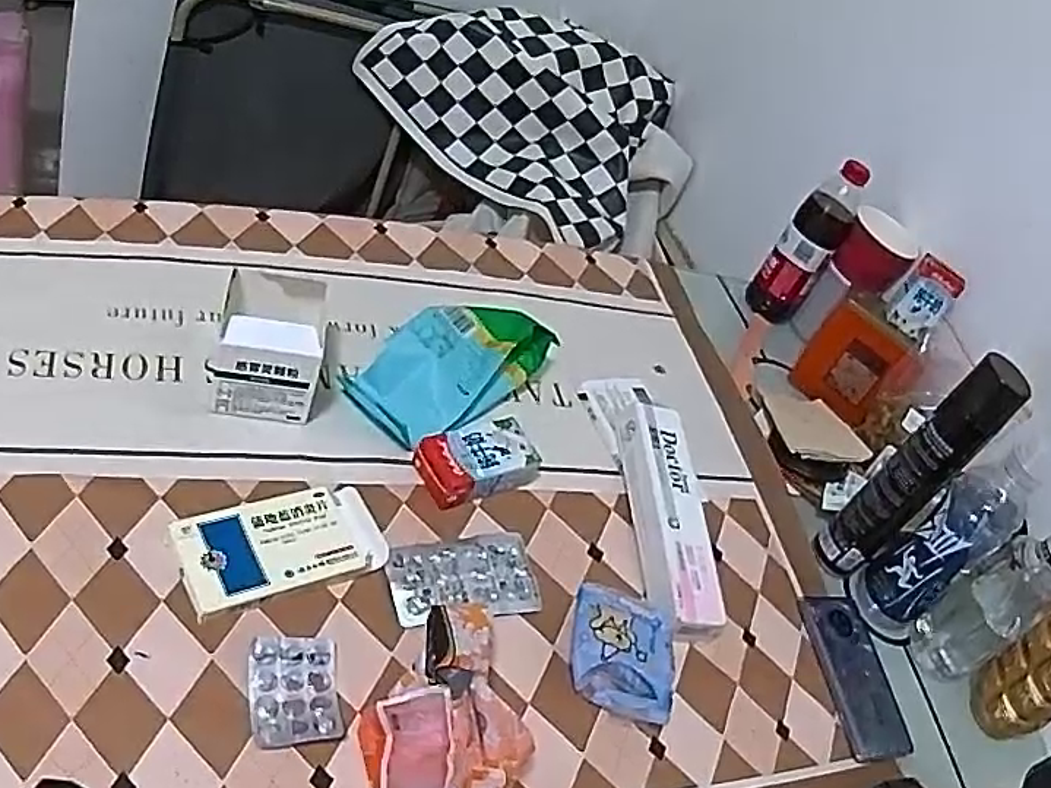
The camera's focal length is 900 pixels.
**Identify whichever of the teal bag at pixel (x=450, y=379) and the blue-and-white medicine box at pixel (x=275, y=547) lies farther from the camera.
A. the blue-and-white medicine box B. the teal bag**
B. the teal bag

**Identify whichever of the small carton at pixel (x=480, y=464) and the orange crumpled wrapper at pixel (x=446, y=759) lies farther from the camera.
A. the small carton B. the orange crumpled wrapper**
A. the small carton

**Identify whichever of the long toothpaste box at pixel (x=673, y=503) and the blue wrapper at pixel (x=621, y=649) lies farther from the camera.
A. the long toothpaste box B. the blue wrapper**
A. the long toothpaste box

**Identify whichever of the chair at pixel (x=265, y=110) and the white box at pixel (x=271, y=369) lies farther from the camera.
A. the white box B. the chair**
B. the chair

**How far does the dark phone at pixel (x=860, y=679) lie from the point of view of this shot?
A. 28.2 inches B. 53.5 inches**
A. 28.2 inches

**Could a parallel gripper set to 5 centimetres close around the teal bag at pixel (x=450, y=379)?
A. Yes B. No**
B. No

